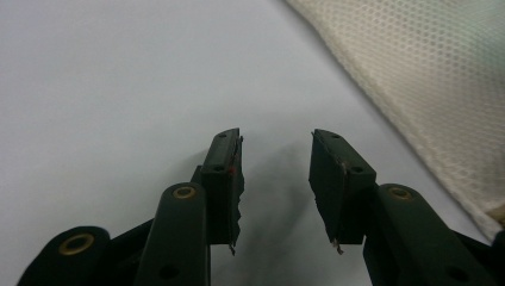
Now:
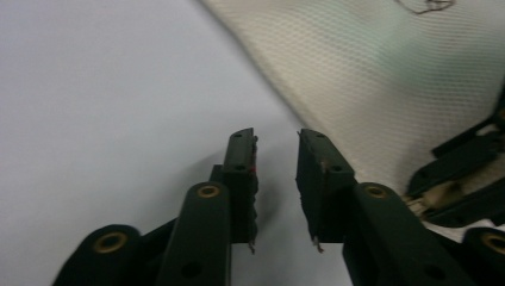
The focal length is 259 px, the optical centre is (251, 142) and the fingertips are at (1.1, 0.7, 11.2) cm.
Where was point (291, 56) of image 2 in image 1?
[371, 43]
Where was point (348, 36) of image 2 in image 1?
[437, 22]
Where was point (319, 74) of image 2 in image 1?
[404, 63]
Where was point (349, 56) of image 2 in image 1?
[438, 44]
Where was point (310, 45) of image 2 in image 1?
[393, 32]
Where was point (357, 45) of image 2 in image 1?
[448, 32]
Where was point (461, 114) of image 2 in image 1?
out of view
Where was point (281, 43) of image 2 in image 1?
[361, 29]
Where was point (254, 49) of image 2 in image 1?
[330, 36]
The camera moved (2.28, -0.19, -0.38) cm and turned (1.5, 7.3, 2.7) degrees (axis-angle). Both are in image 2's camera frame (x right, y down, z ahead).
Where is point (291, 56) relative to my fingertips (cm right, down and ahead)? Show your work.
In image 1: (371, 43)
Lens distortion: small
Corrected for the turn = (371, 43) rotated by (-1.5, -7.3, -2.7) degrees = (328, 51)
Parallax in x = 328 − 291 = 37 px
Pixels from centre = 328 − 251 = 77 px
Depth = (focal length × move right − pixels from centre × move ahead) / parallax = (259 × 2.28 − 77 × (-0.38)) / 37 = (590.52 − (-29.26)) / 37 = 619.78 / 37 = 16.8 cm
Right of the camera = (x − centre x) × depth / focal length = (291 − 251) × 16.8 / 259 = 2.6 cm
Down from the camera = (y − centre y) × depth / focal length = (56 − 142) × 16.8 / 259 = -5.6 cm
From the fingertips = (right, down, depth) − fingertips = (2.6, -5.6, 16.8) − (1.1, 0.7, 11.2) = (1.5, -6.3, 5.6) cm
Between the fingers? no
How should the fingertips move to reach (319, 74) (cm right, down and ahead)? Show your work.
In image 1: (404, 63)
Lens distortion: small
Corrected for the turn = (404, 63) rotated by (-1.5, -7.3, -2.7) degrees = (358, 69)
Parallax in x = 358 − 319 = 39 px
Pixels from centre = 358 − 251 = 107 px
Depth = (focal length × move right − pixels from centre × move ahead) / parallax = (259 × 2.28 − 107 × (-0.38)) / 39 = (590.52 − (-40.66)) / 39 = 631.18 / 39 = 16.2 cm
Right of the camera = (x − centre x) × depth / focal length = (319 − 251) × 16.2 / 259 = 4.3 cm
Down from the camera = (y − centre y) × depth / focal length = (74 − 142) × 16.2 / 259 = -4.3 cm
From the fingertips = (right, down, depth) − fingertips = (4.3, -4.3, 16.2) − (1.1, 0.7, 11.2) = (3.2, -5.0, 5.0) cm
Between the fingers? no
